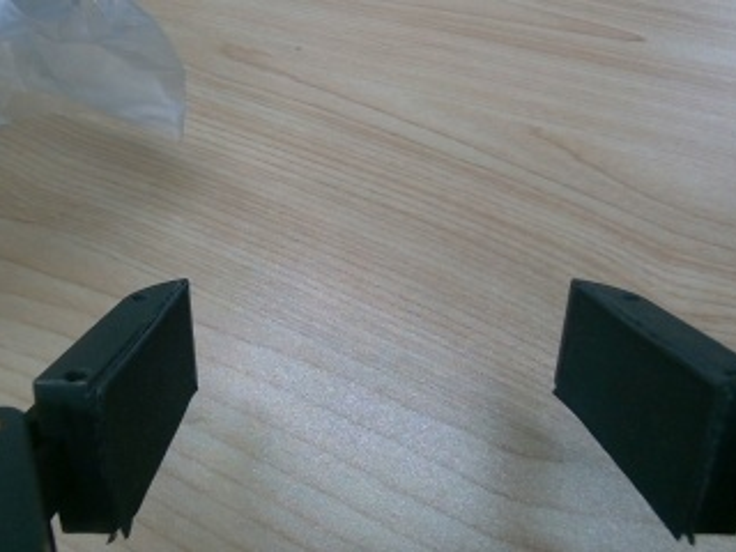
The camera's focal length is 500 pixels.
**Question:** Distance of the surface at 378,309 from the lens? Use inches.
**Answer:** That's 5.3 in.

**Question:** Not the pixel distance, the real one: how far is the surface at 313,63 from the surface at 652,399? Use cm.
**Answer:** 15.3 cm

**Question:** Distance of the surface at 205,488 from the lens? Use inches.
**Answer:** It's 4.4 in away.

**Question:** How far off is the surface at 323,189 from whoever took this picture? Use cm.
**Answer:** It's roughly 15.3 cm from the lens.

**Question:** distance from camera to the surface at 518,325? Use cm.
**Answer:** 13.3 cm, roughly.

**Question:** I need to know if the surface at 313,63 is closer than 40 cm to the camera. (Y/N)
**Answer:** Y.

